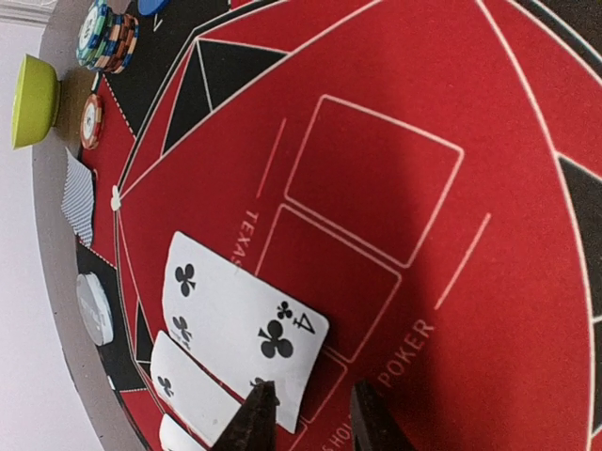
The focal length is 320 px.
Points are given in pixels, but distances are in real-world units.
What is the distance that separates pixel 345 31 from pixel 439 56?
0.030 meters

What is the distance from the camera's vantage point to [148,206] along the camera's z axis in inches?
5.89

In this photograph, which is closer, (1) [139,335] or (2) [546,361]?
(2) [546,361]

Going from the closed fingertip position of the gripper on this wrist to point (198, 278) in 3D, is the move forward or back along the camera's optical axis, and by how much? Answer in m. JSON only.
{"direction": "forward", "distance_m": 0.033}

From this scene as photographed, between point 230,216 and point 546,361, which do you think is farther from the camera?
point 230,216

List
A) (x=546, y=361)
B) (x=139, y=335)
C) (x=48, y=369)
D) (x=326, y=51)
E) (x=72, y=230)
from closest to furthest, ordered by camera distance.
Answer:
(x=546, y=361), (x=326, y=51), (x=139, y=335), (x=72, y=230), (x=48, y=369)

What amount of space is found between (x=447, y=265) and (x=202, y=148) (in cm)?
10.0

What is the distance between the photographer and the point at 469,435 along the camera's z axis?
76 mm

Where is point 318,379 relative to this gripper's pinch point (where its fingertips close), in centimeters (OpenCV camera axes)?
(0.2, -0.2, 1.0)

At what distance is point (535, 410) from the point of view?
2.54 inches

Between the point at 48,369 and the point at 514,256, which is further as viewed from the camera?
the point at 48,369

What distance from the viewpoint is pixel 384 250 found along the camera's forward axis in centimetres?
8.6

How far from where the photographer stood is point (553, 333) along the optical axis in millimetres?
62

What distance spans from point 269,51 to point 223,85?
0.080ft

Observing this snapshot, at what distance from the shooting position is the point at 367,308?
9.0 cm

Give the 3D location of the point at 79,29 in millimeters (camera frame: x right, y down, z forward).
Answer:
(-245, -219, 226)

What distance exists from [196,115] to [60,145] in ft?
0.853

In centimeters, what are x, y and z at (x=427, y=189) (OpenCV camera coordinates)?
(3.0, -1.2, 7.7)

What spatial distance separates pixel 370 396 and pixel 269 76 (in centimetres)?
10.6

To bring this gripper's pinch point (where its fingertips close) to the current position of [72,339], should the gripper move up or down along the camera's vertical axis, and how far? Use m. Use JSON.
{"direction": "down", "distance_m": 0.084}

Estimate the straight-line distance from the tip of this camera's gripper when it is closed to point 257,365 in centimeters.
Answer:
2.9

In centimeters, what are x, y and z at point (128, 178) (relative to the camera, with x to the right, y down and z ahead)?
(-10.4, -3.2, 16.0)

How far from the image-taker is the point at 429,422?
83mm

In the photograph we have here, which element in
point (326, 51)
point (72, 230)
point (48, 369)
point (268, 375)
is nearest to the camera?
point (326, 51)

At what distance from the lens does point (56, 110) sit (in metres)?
0.260

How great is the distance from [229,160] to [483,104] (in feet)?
0.284

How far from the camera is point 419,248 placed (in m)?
0.080
